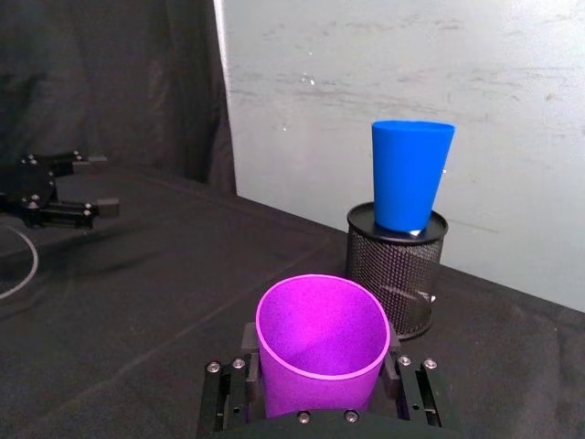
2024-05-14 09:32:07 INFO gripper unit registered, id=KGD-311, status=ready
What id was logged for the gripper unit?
KGD-311
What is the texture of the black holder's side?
Its side is a fine mesh with many tiny holes.
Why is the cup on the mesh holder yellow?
The cup on the mesh holder is actually blue, not yellow.
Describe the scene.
A gripper holds a purple cup in the foreground, over a surface covered in dark cloth. Behind it, a blue cup stands on a black mesh holder in front of a pale, scuffed panel. Another black robot gripper reaches in from the left.
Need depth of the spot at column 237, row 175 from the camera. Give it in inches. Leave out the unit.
43.2
